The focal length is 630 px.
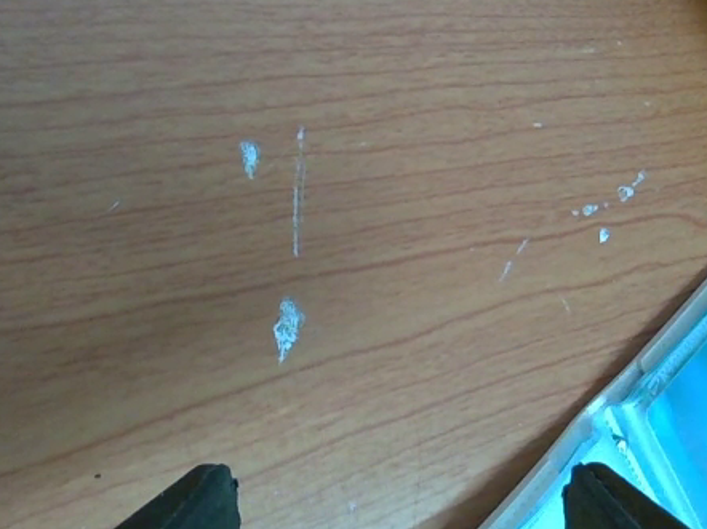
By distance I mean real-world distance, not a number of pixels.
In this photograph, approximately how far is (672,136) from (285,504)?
0.538 feet

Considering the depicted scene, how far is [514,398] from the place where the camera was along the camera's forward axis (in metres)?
0.164

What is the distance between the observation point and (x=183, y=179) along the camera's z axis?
0.441 ft

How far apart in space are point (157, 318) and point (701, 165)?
0.586 ft

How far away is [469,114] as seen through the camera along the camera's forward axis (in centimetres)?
16.6

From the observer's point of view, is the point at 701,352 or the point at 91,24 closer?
the point at 91,24

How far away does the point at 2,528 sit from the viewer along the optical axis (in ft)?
0.380

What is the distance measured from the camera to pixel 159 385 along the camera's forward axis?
0.129 metres

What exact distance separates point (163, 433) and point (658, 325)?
5.79 inches

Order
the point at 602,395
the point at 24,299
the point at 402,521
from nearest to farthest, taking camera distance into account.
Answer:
the point at 24,299 → the point at 402,521 → the point at 602,395

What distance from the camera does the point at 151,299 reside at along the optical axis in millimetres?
130

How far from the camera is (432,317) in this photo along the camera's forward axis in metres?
0.156

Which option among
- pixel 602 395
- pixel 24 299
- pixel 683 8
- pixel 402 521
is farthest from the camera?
pixel 683 8

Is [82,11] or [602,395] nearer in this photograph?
[82,11]

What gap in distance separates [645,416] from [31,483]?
15.1 centimetres

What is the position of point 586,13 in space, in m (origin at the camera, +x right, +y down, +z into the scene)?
(0.071, -0.076, 0.187)

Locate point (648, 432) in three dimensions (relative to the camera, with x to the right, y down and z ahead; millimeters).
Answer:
(83, 47, 171)

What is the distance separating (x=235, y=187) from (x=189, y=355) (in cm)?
3.7

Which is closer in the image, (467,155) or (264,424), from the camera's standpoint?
(264,424)

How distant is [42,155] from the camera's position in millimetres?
124

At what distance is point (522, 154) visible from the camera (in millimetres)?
172

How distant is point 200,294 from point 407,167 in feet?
0.196

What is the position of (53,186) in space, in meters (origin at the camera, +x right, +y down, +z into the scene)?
(-0.058, -0.015, 0.124)
